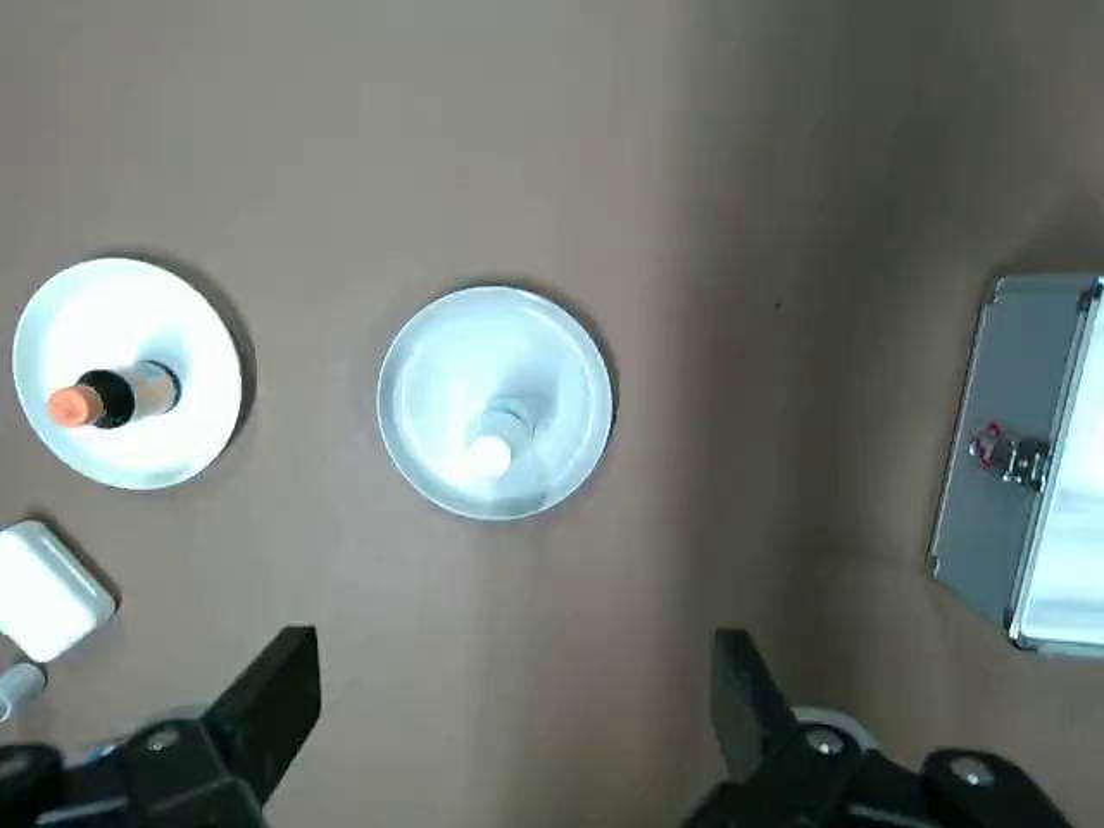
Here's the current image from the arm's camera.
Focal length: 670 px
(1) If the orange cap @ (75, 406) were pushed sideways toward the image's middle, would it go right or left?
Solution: right
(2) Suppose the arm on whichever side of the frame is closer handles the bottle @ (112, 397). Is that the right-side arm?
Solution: no
